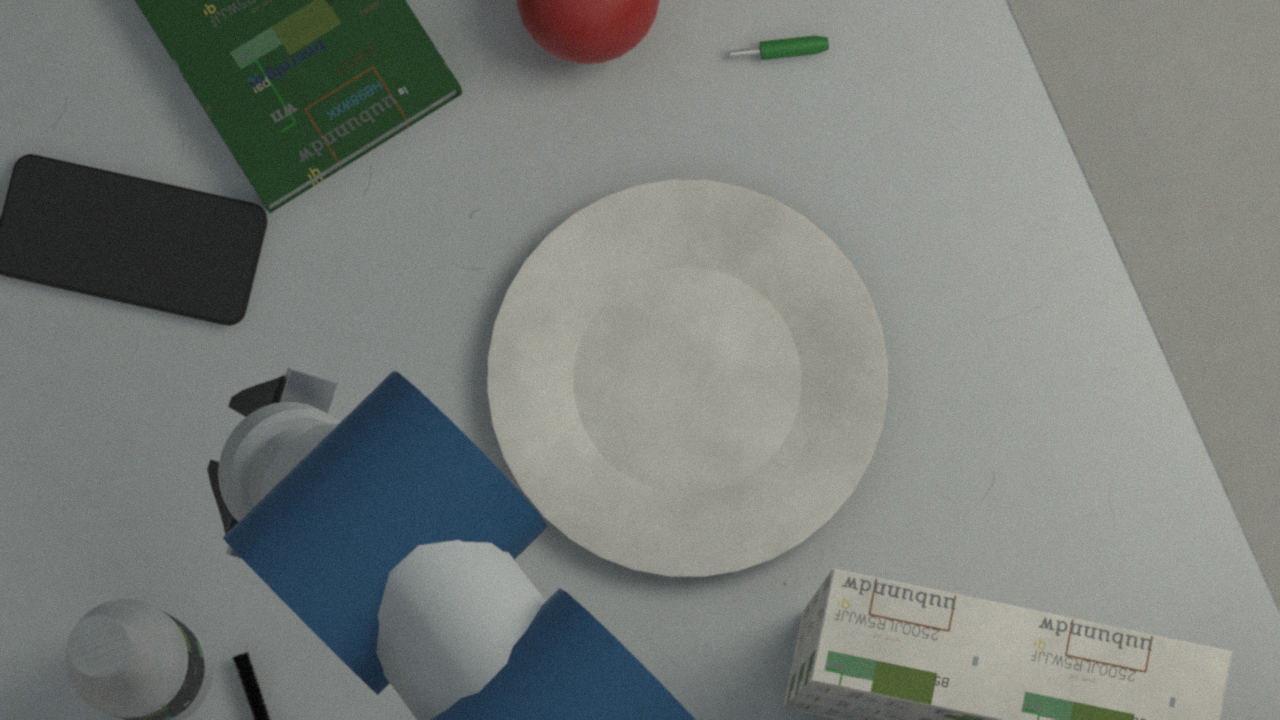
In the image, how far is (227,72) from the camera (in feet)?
6.604

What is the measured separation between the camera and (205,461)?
2004mm

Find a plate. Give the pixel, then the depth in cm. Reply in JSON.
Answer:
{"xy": [687, 378], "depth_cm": 200.7}

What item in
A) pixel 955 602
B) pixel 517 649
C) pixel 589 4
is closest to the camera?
pixel 517 649

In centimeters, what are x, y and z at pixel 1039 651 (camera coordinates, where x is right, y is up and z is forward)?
(18.8, -13.7, 170.4)

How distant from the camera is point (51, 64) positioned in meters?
2.035

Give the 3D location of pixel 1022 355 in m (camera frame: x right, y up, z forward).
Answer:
(0.213, 0.003, 2.014)

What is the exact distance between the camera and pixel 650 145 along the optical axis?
2.030m

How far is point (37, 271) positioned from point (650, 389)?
0.347 m

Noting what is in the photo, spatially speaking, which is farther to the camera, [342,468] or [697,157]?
[697,157]

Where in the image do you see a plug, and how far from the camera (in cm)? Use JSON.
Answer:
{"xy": [786, 48], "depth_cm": 202.7}

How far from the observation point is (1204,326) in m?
2.667

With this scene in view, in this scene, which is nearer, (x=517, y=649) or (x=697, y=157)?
(x=517, y=649)

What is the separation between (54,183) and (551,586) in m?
0.357

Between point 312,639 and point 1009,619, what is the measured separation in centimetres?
45.6

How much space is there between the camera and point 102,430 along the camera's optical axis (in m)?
2.006

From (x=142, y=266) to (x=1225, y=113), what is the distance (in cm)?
99.3

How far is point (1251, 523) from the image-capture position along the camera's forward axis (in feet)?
8.684

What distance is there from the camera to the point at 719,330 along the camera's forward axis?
6.599 ft
